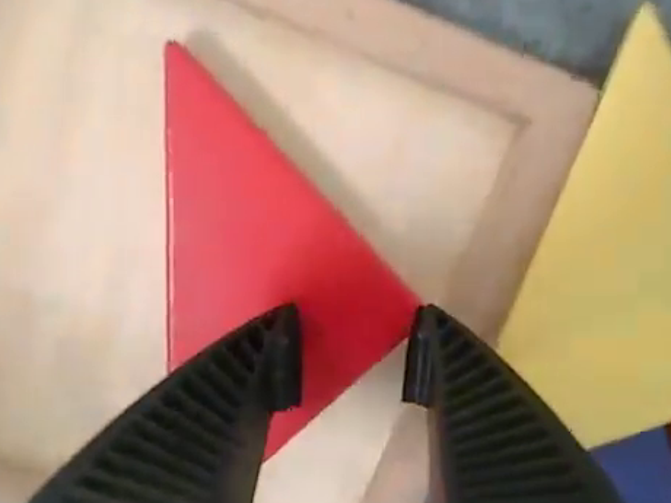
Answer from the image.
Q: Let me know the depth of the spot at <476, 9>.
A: 12.1 centimeters
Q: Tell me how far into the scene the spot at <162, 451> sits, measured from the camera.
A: 9.1 centimeters
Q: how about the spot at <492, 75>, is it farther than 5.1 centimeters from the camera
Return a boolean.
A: true
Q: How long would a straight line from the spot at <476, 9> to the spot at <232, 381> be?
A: 8.0 centimeters
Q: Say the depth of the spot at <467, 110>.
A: 12.5 centimeters
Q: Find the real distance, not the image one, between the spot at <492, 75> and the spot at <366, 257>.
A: 4.1 centimeters
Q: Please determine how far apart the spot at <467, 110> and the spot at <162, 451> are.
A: 8.0 centimeters
